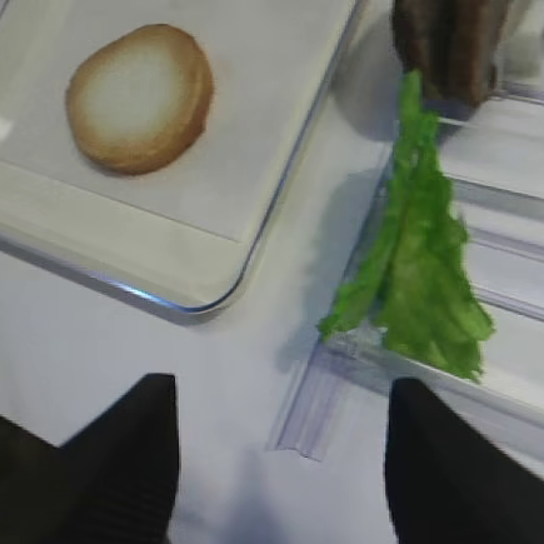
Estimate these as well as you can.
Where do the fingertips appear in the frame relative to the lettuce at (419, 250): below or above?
below
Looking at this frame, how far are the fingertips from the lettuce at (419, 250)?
0.127 meters
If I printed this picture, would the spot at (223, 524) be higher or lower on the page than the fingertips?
lower
